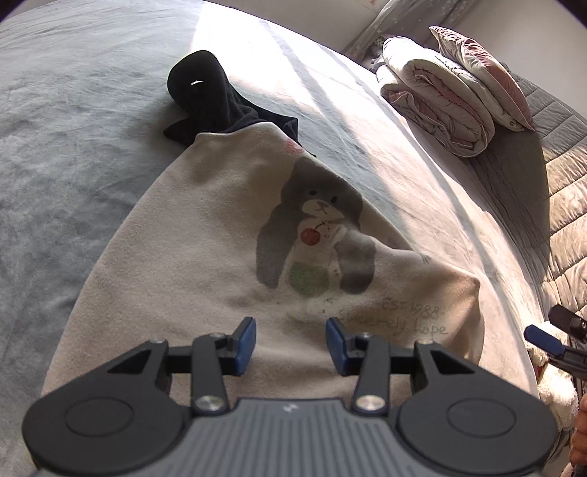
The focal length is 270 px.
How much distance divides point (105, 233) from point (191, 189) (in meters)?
0.082

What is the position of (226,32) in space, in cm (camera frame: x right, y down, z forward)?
(-17.8, -64.0, 56.8)

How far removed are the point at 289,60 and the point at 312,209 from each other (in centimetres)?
61.8

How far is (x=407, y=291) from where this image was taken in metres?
0.203

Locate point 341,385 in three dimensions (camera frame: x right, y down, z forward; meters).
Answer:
(0.036, 0.088, 0.175)

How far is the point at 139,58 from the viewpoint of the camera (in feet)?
1.012

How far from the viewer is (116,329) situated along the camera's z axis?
13.6 cm

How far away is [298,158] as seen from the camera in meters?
0.234

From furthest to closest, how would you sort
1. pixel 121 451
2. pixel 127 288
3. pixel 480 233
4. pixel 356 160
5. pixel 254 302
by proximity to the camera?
pixel 480 233 > pixel 356 160 > pixel 254 302 > pixel 127 288 > pixel 121 451

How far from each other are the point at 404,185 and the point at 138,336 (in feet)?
1.521

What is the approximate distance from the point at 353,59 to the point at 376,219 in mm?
2221

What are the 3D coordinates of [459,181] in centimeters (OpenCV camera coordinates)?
(51.4, -23.3, 69.6)

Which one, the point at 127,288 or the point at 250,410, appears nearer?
the point at 250,410

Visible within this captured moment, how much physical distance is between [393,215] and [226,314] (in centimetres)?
29.2

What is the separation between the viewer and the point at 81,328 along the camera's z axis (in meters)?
0.123

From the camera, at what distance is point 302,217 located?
0.229 meters

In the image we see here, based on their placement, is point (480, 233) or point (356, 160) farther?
point (480, 233)

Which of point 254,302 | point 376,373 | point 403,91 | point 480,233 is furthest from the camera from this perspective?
point 403,91

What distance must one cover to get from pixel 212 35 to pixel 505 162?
1160mm

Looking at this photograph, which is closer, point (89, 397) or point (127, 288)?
point (89, 397)

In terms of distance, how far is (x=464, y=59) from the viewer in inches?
29.50

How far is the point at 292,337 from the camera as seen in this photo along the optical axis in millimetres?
191

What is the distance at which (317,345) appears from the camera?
193 mm
